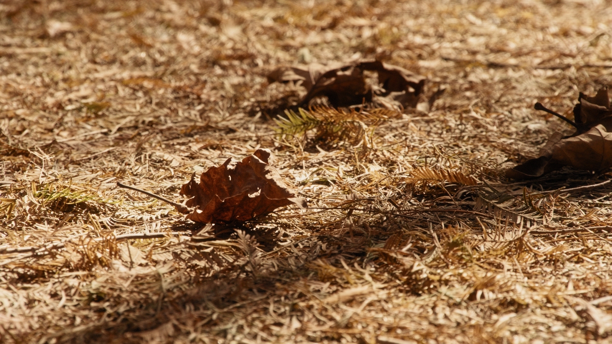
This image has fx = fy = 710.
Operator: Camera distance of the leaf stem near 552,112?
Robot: 47.4 cm.
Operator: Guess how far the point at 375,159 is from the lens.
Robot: 47.5 cm.
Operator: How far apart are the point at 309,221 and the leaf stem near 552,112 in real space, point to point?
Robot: 18.8 cm.
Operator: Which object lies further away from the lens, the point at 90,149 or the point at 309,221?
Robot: The point at 90,149.
